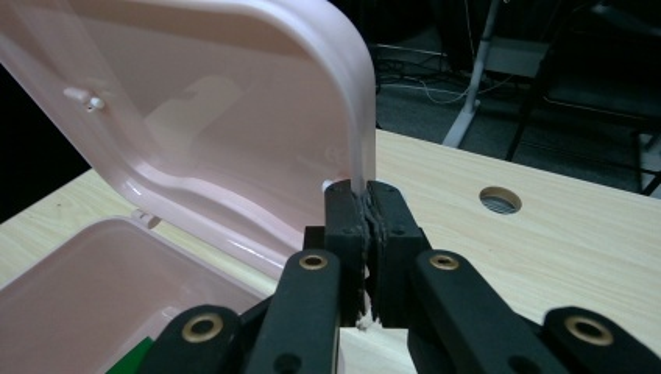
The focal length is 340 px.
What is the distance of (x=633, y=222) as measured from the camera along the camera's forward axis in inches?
15.22

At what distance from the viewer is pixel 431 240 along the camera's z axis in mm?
381

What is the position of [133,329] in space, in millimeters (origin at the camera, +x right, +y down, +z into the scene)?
(-175, 128, 300)

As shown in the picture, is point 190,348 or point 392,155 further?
point 392,155

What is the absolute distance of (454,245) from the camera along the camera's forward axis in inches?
14.74

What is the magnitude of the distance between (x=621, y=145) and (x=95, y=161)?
1.903 metres

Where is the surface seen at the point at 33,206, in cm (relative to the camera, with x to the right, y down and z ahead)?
(-39.6, 2.7, 44.9)

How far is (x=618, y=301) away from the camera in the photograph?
319 millimetres

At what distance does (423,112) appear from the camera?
5.703 feet

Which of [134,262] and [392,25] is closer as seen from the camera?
[134,262]

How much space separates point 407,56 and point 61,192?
208.7cm

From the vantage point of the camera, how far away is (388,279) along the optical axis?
0.255 ft

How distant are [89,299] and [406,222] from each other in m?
0.279

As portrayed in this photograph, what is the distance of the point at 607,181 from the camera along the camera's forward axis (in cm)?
131.7

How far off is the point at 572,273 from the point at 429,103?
61.86 inches

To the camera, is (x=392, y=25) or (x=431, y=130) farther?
(x=392, y=25)

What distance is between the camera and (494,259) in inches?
14.12
